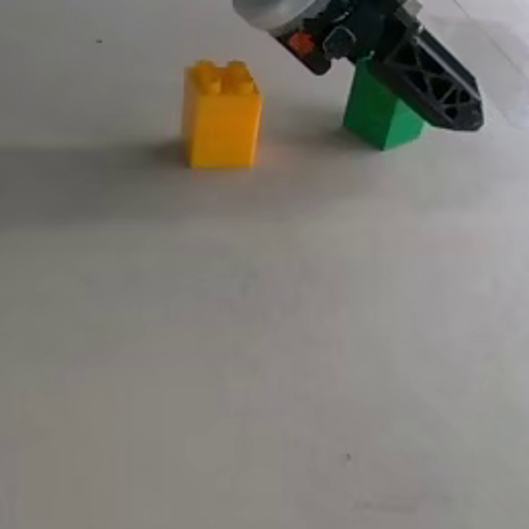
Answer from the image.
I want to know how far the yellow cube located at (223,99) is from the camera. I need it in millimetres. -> Looks like 351 mm.
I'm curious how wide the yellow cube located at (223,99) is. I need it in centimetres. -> roughly 3.4 cm
